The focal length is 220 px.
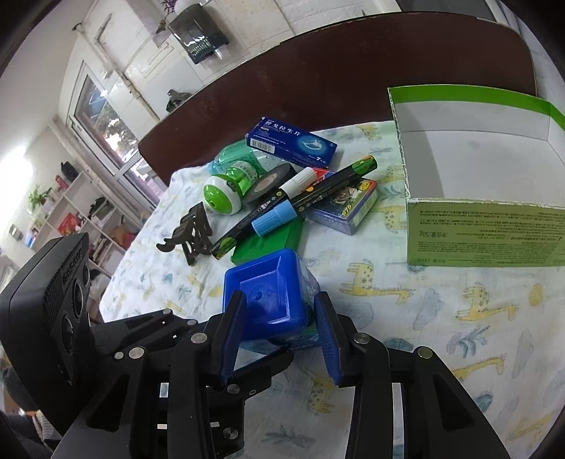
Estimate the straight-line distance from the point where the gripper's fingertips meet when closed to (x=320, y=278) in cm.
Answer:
5.2

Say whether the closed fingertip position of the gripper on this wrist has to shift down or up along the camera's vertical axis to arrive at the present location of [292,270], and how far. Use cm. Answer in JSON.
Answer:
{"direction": "up", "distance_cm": 2.1}

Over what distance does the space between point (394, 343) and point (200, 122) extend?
42.7 cm

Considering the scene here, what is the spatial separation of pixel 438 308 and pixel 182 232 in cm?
25.7

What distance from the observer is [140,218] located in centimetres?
203.6

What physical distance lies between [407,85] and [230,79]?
0.247m

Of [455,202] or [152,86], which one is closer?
[455,202]

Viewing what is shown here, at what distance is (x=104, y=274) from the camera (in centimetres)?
164.5

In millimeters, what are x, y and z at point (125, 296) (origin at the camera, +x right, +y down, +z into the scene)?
(-280, 98, 311)

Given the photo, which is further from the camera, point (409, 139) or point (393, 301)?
point (409, 139)

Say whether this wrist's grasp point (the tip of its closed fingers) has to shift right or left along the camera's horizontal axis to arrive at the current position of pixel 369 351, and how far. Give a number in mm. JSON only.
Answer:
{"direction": "right", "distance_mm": 31}

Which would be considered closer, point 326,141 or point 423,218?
point 423,218

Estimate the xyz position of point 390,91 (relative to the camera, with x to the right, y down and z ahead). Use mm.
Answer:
(126, -174, 184)

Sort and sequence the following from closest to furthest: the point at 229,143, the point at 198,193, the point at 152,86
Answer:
the point at 229,143
the point at 198,193
the point at 152,86

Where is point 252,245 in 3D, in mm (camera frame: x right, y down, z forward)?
(-27, 4, 201)

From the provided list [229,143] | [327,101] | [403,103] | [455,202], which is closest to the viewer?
[455,202]

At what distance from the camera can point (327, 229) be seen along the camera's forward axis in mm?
198

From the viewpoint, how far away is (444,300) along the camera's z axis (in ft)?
0.365

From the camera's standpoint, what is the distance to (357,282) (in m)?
0.153

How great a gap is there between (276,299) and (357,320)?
0.204 ft

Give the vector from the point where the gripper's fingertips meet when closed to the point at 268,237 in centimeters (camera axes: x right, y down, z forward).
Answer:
(-1.3, -4.0, 6.8)

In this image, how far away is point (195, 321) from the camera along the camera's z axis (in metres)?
0.143

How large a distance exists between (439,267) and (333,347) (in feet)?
0.360

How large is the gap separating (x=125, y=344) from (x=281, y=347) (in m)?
0.106

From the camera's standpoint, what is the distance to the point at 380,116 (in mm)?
231

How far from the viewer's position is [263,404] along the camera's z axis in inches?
4.85

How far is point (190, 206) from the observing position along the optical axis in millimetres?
387
